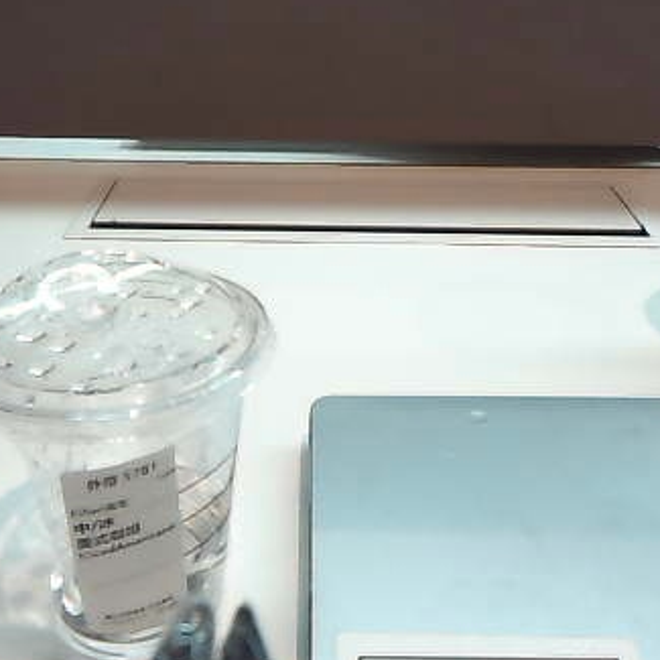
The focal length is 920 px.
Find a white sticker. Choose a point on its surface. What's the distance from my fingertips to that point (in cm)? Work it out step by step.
Where the fingertips would meet: at (219, 638), depth: about 9.5 cm
White sticker: at (122, 508), depth: about 26.8 cm
Ahead = object depth - fingertip depth = 26.8 - 9.5 = 17.3 cm
Right of the fingertips: about -4.5 cm
Down from the fingertips: about 3.2 cm
Distance = sqrt(ahead^2 + right^2 + down^2) = sqrt(17.3^2 + (-4.5)^2 + 3.2^2) = 18.2 cm
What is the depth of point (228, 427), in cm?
28.6
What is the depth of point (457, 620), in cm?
29.3
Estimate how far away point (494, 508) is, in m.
0.340
